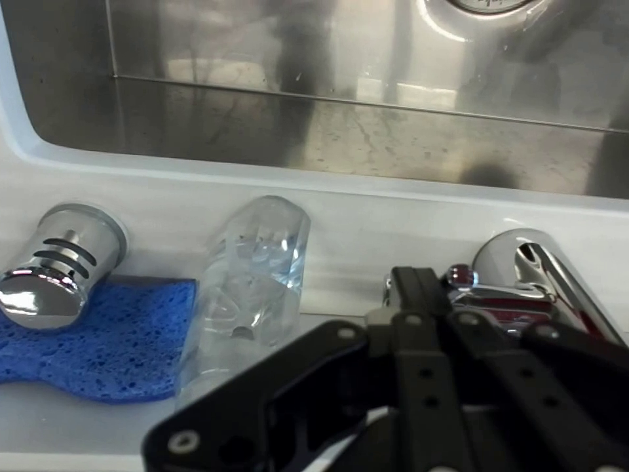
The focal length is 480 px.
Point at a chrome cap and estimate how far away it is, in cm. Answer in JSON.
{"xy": [60, 266], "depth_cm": 22.1}
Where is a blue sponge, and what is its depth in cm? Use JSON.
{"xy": [124, 341], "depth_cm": 23.9}
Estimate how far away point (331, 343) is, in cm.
11.5
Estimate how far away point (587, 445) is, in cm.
7.5
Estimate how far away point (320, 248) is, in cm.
28.3
